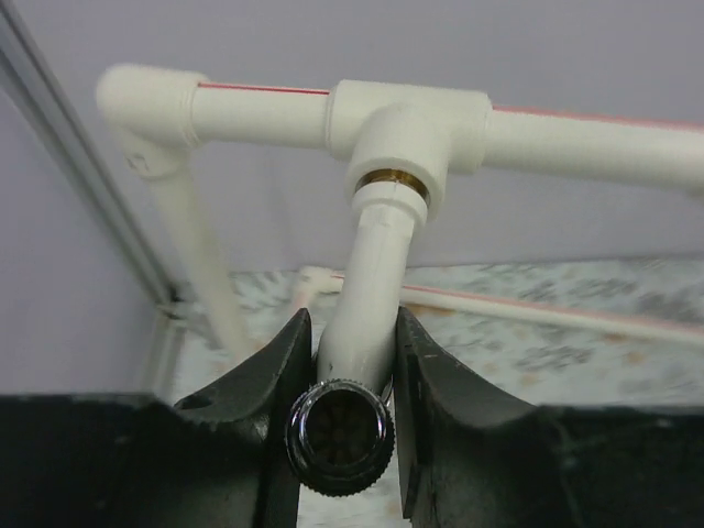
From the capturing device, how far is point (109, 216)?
0.49m

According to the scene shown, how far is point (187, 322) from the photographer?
58.4 centimetres

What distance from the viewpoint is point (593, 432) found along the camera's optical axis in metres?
0.03

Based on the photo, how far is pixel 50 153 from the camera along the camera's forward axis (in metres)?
0.42

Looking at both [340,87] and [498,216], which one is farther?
[498,216]

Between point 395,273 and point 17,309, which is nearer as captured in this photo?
point 395,273

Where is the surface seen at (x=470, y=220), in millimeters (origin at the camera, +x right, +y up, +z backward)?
(146, 59, -566)

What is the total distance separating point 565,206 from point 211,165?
1.445ft

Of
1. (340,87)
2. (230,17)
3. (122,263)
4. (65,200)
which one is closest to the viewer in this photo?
(340,87)

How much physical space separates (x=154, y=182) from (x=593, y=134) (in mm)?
198

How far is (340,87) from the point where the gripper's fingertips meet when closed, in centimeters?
9.6

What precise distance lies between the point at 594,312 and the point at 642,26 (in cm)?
33.8

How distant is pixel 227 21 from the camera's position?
1.191 feet

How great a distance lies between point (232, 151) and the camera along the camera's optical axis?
47.2 cm

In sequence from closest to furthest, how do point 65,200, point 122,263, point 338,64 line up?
point 338,64 < point 65,200 < point 122,263

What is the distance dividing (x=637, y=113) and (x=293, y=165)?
14.85 inches

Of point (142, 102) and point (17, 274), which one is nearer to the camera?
point (142, 102)

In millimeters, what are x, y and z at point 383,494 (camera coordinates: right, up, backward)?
(25, -234, -437)

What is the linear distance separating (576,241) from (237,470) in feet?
2.10

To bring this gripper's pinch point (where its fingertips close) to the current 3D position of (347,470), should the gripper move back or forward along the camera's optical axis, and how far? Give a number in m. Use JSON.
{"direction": "back", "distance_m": 0.053}

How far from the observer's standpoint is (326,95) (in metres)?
0.18

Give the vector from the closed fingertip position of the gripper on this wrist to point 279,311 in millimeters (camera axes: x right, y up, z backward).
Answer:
(-104, -43, -433)

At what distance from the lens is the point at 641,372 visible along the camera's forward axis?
515mm

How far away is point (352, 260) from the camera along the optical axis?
0.473 ft

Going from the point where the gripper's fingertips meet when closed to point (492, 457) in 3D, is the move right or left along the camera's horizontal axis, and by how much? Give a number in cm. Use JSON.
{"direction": "right", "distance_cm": 1.6}

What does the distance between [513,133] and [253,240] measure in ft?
1.51

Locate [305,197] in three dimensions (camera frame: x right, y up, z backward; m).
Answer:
(-0.065, 0.083, -0.527)
